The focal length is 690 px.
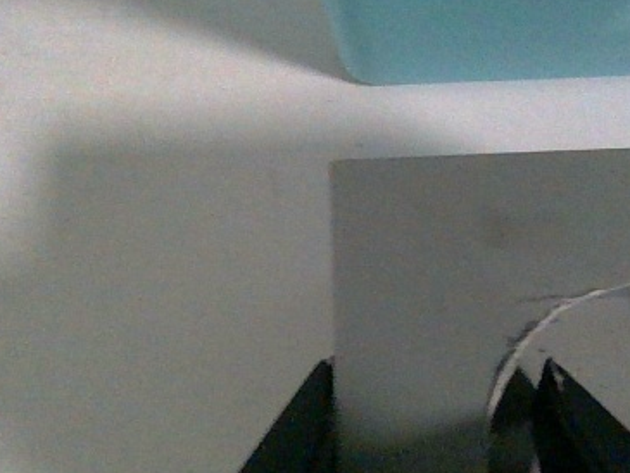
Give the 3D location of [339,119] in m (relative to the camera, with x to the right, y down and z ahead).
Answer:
(0.007, -0.032, 0.189)

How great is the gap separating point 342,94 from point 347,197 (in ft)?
0.322

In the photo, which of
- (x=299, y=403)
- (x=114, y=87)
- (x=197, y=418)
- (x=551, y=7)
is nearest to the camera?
(x=299, y=403)

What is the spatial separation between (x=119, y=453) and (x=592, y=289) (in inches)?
5.06

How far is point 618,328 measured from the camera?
10.2 centimetres

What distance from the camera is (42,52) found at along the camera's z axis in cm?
20.2

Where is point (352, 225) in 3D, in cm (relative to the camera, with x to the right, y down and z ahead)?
(0.6, -0.2, 9.8)

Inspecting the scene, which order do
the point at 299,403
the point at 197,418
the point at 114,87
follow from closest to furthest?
the point at 299,403 → the point at 197,418 → the point at 114,87

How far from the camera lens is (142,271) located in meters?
0.185

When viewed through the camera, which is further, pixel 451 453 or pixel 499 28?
pixel 499 28

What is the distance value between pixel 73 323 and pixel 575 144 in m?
0.141

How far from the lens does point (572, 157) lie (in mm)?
96

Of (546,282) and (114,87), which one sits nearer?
(546,282)

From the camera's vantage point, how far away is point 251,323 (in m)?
0.179

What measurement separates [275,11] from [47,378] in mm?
117

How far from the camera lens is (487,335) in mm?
92

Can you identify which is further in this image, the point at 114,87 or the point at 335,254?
the point at 114,87

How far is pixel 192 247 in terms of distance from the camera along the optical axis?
0.607 feet

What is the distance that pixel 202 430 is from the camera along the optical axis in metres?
0.174

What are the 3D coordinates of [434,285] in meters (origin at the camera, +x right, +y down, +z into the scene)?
(0.016, 0.007, 0.094)

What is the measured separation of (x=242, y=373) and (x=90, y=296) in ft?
0.149

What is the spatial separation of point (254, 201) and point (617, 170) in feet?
0.356

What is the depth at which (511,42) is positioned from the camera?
15.9 cm
